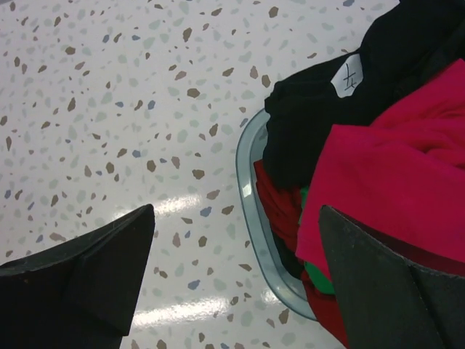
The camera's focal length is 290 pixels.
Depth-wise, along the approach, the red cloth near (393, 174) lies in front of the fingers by 2.1in.
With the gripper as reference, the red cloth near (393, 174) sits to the right.
